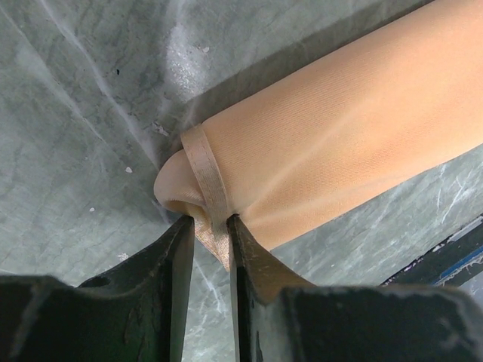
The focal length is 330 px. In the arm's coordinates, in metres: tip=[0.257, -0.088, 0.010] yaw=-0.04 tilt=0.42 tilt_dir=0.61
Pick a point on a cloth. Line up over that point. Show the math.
Cloth: pixel (421, 90)
Spot straight below the gripper: (210, 221)
Error right in the picture ~ 0.081 m
Error up in the picture ~ 0.058 m
Picture right, in the arm's axes = (cos(yaw), sin(yaw)) = (cos(-0.04), sin(-0.04)) = (0.999, -0.040)
Picture up, in the arm's axes = (-sin(yaw), cos(yaw)) = (0.040, 0.999)
Move = error right * picture right + error up * picture up = 0.081 * (0.999, -0.040) + 0.058 * (0.040, 0.999) = (0.083, 0.055) m
Goal = tip + move = (0.257, -0.088) + (0.083, 0.055) = (0.340, -0.033) m
Length of the move = sqrt(0.083**2 + 0.055**2) = 0.100 m
Lined up before moving (within 0.02 m)? 0.100 >= 0.02, so no
